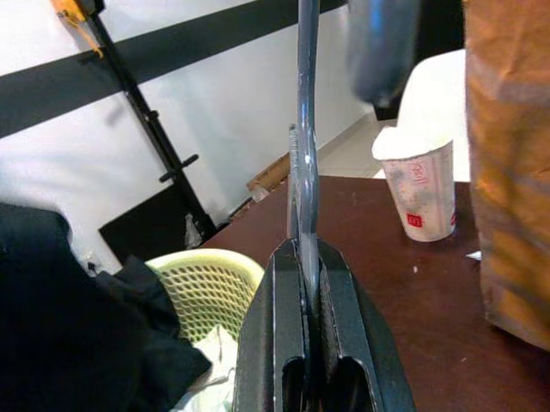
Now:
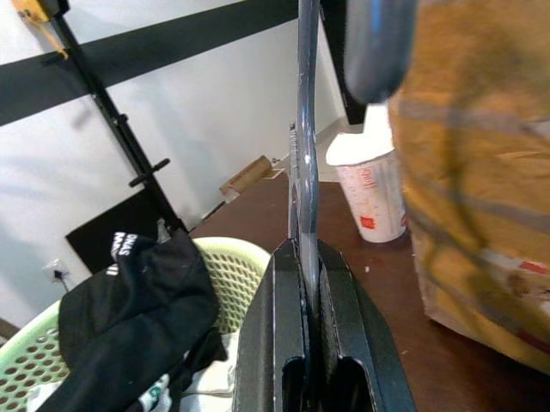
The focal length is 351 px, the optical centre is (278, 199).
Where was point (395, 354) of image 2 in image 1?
on the gripper
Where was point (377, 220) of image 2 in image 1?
[426, 217]
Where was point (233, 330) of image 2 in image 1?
hidden
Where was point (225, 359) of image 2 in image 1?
hidden
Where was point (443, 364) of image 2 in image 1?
[510, 374]
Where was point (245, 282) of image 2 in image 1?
hidden
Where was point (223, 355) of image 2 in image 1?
hidden
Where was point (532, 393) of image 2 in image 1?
out of view
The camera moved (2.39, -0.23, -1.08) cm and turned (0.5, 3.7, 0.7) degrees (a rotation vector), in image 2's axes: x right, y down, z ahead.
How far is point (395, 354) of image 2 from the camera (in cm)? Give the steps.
Match in image 1: it moves with the camera, so can't triangulate
Depth by eye ≈ 6.8 cm
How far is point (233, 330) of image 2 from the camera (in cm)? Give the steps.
Match in image 1: hidden, so can't triangulate
Depth by eye ≈ 38.9 cm
